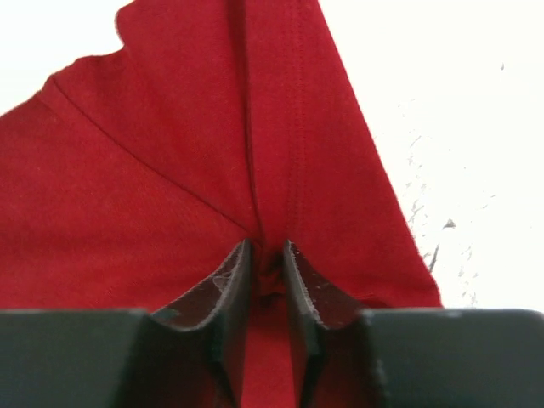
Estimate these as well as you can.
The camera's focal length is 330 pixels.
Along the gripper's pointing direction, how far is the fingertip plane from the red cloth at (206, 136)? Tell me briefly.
38 millimeters forward.
